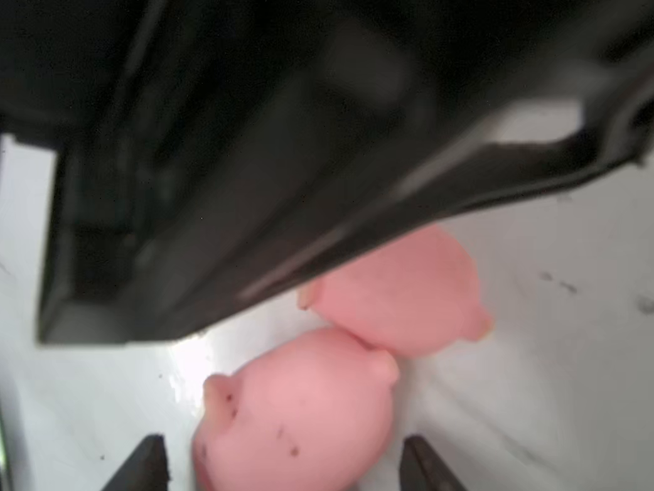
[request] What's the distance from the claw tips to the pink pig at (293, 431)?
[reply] 1.6cm in a straight line.
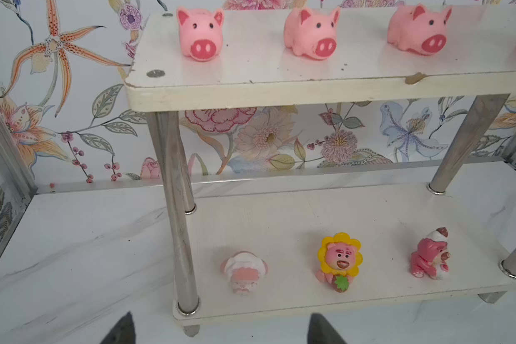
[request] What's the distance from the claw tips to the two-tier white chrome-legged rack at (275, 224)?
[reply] 37.3cm in a straight line.
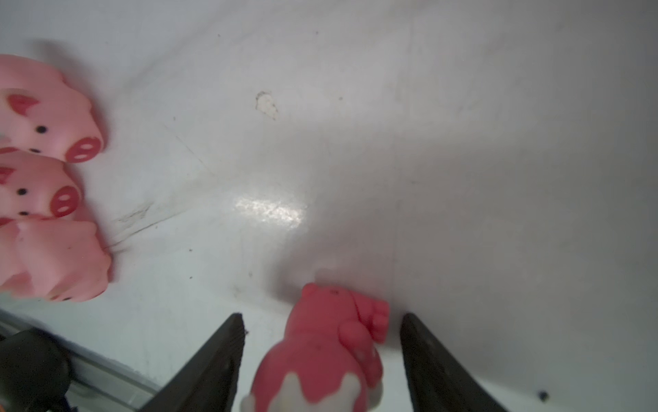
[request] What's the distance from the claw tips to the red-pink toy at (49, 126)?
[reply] 13.8cm in a straight line.
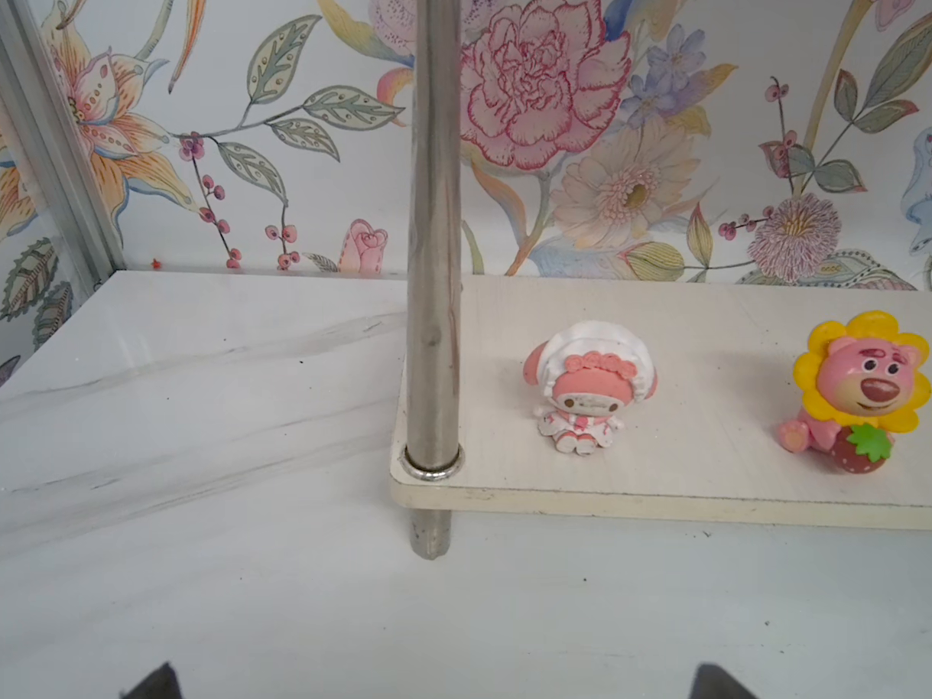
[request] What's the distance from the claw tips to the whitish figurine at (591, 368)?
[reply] 15.8cm in a straight line.
